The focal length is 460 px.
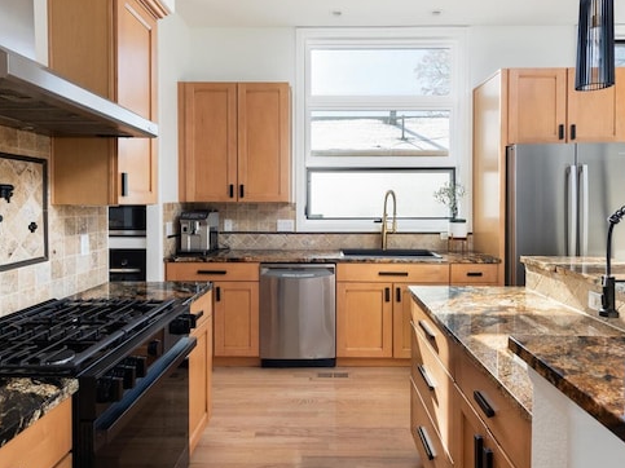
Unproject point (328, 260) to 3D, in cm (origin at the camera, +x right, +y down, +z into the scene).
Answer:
(13, 21, 367)

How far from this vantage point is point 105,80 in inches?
80.4

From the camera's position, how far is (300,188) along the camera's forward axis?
14.2 ft

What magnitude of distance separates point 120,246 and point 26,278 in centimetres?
174

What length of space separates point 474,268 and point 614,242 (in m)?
1.01

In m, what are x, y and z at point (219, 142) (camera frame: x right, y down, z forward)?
(-0.79, -0.78, 3.92)

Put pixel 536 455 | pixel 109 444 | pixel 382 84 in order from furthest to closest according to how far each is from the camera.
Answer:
pixel 382 84 > pixel 109 444 > pixel 536 455

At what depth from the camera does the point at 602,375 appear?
0.70 metres

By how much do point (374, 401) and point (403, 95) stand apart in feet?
8.94

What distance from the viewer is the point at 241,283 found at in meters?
3.71

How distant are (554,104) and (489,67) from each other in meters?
0.88

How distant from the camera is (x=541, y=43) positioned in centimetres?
409

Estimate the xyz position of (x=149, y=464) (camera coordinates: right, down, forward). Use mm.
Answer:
(-551, 781, 1598)

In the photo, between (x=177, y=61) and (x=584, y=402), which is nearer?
(x=584, y=402)

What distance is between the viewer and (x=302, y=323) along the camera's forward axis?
3.64 m

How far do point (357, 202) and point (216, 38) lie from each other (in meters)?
2.03

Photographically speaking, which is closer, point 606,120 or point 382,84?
point 606,120

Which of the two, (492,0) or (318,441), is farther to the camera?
(492,0)

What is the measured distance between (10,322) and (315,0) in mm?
3102

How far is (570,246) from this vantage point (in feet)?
10.9

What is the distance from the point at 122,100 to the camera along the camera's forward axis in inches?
82.1

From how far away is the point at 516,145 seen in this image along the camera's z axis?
11.0ft

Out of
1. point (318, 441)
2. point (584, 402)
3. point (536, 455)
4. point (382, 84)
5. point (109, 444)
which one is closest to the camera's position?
point (584, 402)
